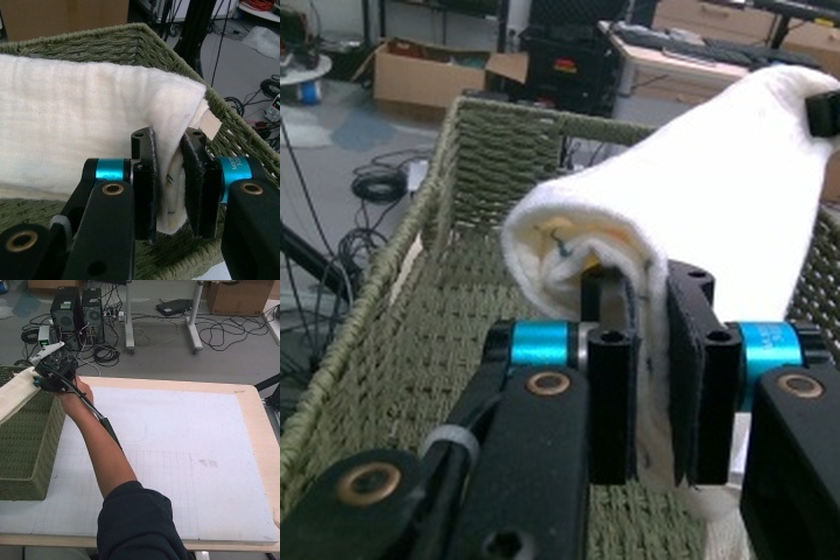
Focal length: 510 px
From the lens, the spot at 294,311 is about 4.2 feet away.
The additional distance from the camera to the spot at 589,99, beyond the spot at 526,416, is 8.9 feet.
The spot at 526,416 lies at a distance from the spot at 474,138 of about 1.2 feet.
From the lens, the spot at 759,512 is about 0.2 feet away.
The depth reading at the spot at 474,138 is 1.3 feet.
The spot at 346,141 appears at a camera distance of 7.3 feet.
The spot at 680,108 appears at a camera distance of 6.3 feet.
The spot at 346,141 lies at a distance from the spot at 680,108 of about 4.6 feet.
